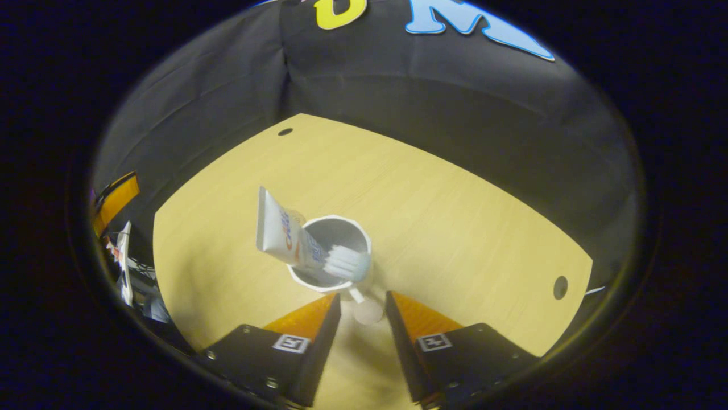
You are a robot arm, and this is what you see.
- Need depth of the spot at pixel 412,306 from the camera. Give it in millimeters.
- ~115 mm
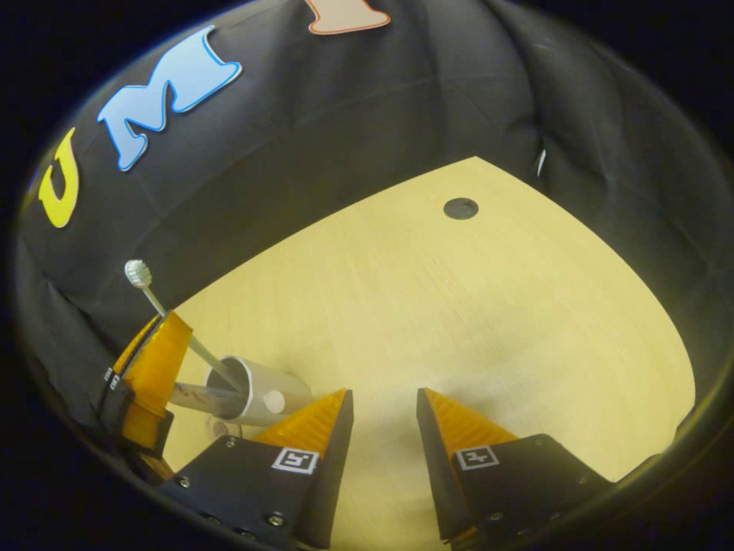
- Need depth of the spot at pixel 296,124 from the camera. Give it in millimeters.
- ~355 mm
